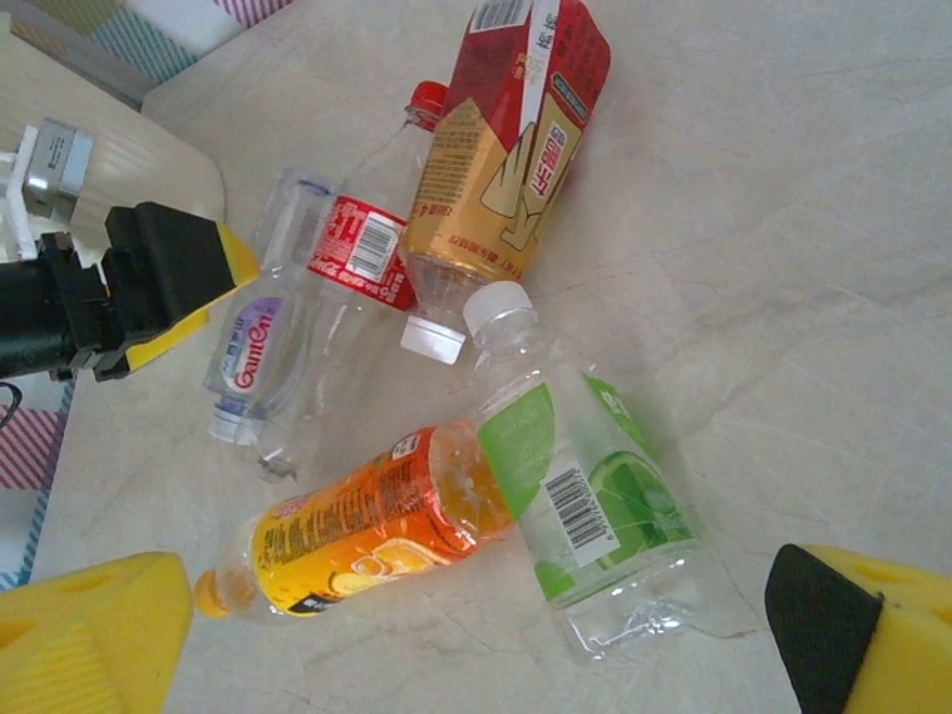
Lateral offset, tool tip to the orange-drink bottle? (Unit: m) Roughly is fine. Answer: 0.02 to the left
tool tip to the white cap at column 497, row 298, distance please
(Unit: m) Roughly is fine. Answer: 0.19
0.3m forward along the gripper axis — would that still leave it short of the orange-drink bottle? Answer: No
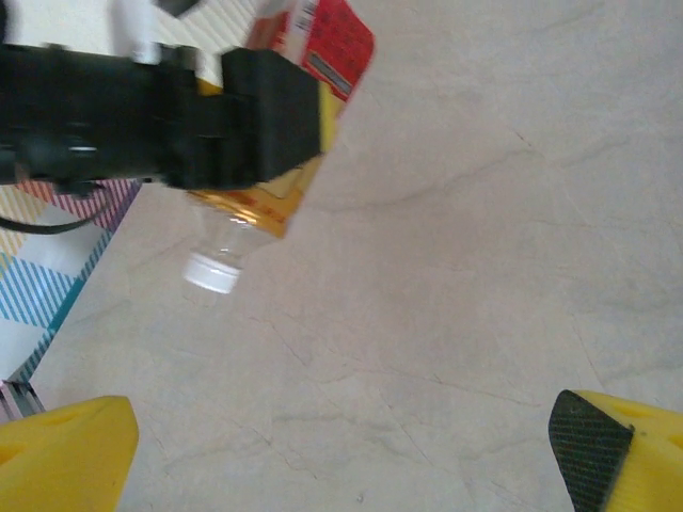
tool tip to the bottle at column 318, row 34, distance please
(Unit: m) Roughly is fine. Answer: 0.21
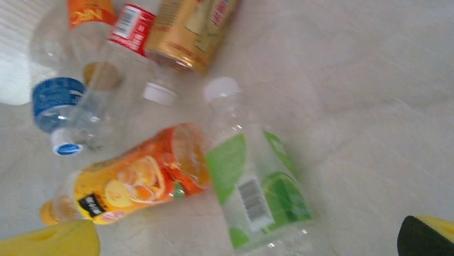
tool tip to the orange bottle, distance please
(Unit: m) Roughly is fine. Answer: 0.16
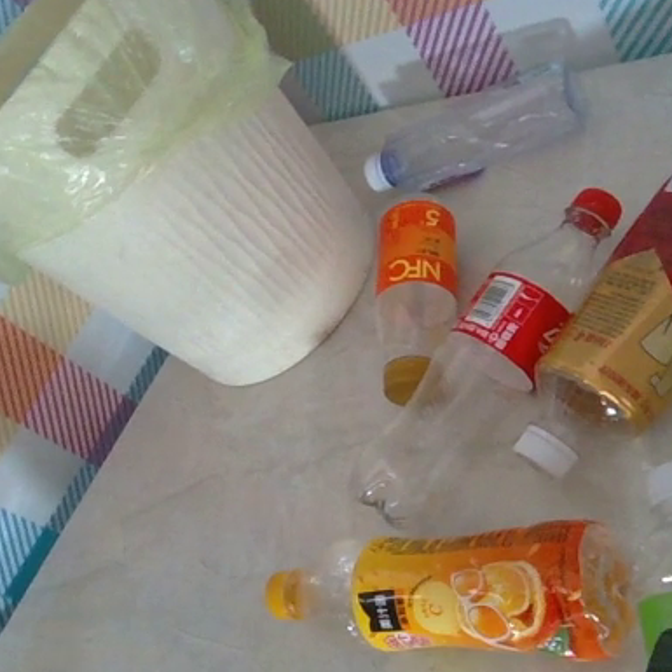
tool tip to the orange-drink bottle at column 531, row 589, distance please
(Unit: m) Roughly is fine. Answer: 0.24
